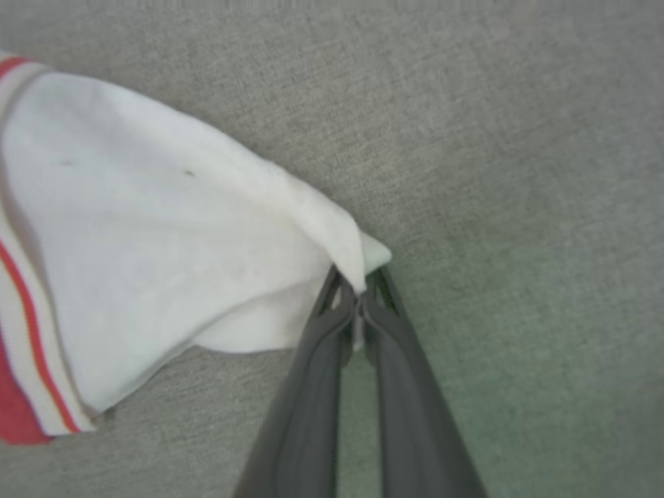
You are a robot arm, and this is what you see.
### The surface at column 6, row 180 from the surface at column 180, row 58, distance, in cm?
7.0 cm or so.

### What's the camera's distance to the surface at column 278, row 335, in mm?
Roughly 102 mm.

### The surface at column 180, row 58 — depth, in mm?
The surface at column 180, row 58 sits about 113 mm away.

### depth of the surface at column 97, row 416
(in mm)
111 mm, roughly.

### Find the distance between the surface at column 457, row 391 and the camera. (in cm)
Around 9.3 cm.

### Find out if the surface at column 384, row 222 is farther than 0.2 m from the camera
No

